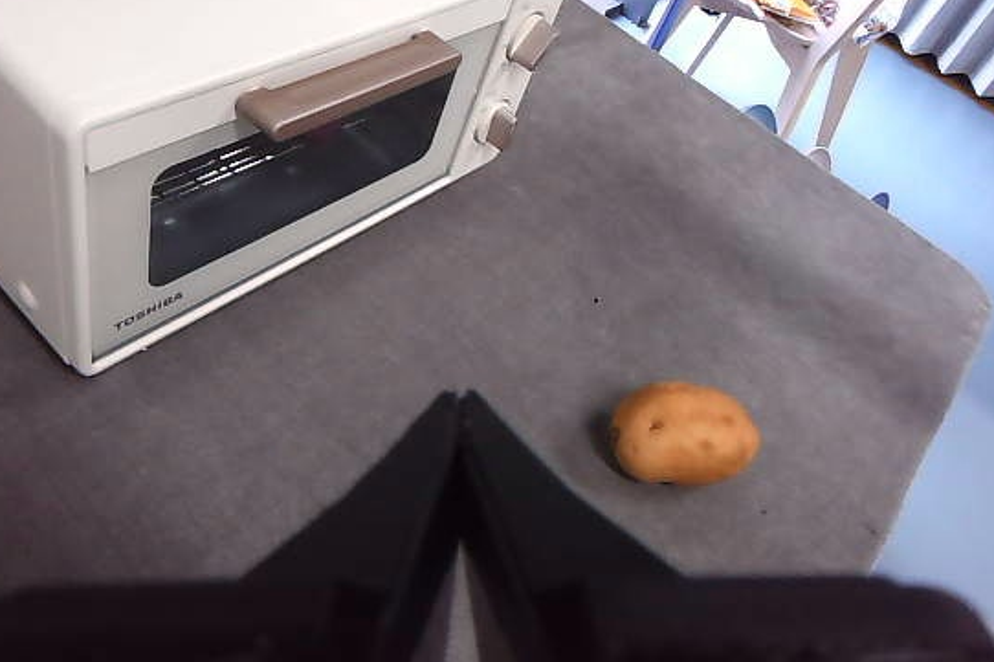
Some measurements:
Prompt: Cutting away the image from the top down, is the potato gone before the bar handle?
Response: no

Prompt: Nudge the bar handle a little rightward in the picture: are the potato and the bar handle then closer together or further apart?
Response: closer together

Prompt: From the camera's view, which side of the bar handle faces away from the potato, right or left, so a sideways reach there won't hit the potato?
Response: left

